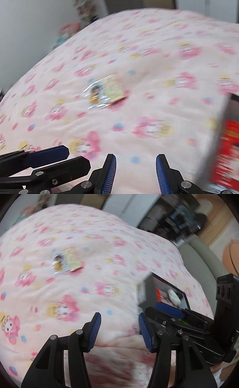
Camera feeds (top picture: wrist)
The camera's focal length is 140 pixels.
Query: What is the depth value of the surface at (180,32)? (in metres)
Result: 0.631 m
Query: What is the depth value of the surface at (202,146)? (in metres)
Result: 0.256 m
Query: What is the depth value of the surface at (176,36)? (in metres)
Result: 0.605 m
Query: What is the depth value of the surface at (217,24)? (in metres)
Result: 0.653 m
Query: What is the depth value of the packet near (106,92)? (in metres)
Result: 0.448 m
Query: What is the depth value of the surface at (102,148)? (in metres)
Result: 0.312 m
